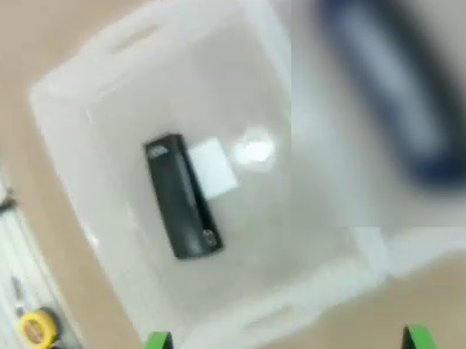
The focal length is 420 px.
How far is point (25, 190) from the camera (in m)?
0.414
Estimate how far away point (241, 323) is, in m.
0.368
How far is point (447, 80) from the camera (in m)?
0.370
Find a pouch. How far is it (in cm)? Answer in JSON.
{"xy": [403, 82], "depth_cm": 37.4}
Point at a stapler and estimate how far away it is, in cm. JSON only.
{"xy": [183, 211], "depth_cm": 35.8}
